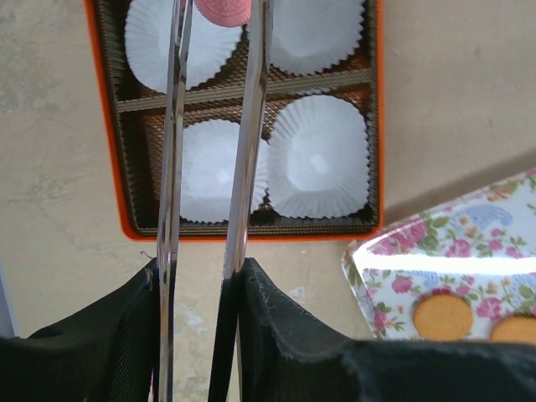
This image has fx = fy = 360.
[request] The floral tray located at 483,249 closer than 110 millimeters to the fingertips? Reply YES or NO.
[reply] NO.
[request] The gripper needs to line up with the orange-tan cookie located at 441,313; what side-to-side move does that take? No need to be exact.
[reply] Right 180 millimeters.
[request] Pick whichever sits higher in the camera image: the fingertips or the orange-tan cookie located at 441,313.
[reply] The fingertips.
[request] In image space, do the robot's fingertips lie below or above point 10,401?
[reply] Above.
